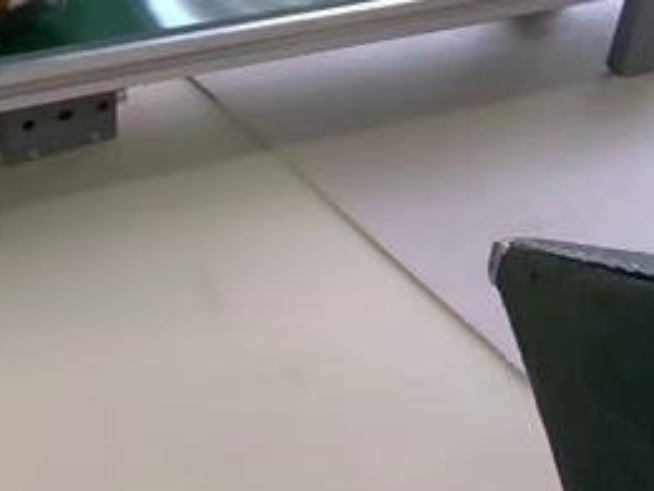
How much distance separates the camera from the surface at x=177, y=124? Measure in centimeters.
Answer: 43.9 cm.
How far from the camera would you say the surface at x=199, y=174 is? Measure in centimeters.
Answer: 40.7 cm.
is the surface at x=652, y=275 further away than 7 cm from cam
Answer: Yes.
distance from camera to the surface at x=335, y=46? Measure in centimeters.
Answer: 43.8 cm.
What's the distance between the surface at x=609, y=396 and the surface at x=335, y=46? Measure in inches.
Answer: 14.3 in.
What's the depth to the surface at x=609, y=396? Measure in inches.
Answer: 3.5 in.
